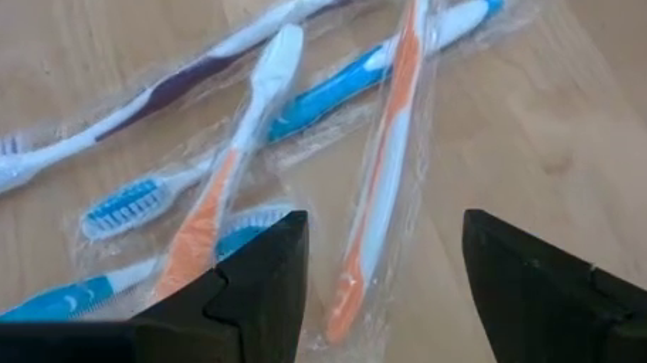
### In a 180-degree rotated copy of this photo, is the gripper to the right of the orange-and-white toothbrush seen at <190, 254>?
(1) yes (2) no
(2) no

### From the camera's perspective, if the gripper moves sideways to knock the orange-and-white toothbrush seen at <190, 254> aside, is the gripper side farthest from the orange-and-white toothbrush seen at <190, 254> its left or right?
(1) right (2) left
(1) right

